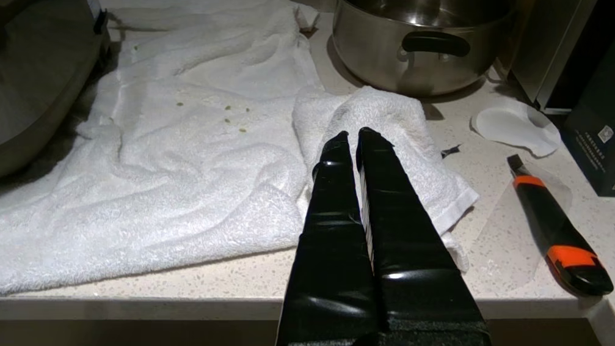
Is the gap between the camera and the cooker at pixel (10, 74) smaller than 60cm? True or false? True.
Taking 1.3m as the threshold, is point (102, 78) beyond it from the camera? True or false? False.
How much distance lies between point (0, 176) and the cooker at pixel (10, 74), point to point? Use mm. About 106mm.
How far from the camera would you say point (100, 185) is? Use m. About 0.408m.
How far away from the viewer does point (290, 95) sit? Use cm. About 53.1cm.
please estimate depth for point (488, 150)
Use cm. About 47.0cm.
